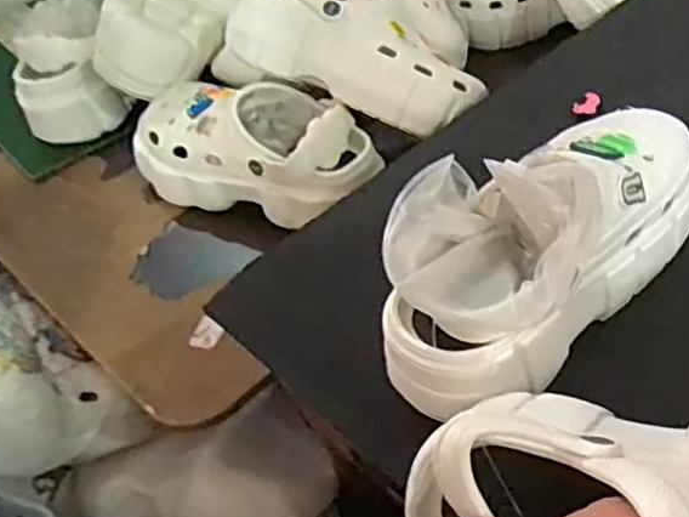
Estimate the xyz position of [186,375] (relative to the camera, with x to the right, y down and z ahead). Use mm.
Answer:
(-119, 94, 652)

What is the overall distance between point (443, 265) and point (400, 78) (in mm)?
330

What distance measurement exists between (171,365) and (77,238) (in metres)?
0.189

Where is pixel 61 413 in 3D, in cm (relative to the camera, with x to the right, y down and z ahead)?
(-22.6, 13.0, 70.6)

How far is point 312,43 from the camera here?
697 mm

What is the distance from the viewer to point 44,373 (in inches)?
29.35

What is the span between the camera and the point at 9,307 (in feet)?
2.525

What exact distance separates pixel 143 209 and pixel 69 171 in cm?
11.1

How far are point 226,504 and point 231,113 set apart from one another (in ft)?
1.116

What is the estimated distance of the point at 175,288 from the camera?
0.724m

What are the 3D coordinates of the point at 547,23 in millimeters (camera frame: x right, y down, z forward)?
(249, -288, 872)

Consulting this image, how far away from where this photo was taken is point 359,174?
0.685 metres

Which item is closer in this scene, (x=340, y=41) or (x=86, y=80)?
(x=340, y=41)

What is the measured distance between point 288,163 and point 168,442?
293mm

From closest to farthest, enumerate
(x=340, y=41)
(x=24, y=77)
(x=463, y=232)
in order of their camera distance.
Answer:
(x=463, y=232)
(x=340, y=41)
(x=24, y=77)

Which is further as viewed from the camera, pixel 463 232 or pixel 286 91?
pixel 286 91

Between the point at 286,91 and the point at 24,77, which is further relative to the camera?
the point at 24,77

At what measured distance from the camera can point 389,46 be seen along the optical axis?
692 mm

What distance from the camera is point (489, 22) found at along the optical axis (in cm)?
85.7

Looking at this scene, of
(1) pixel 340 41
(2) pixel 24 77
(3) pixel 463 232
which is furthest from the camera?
(2) pixel 24 77

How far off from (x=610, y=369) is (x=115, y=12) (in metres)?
0.586

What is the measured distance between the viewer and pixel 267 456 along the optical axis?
0.688 meters

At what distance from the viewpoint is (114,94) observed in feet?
2.796
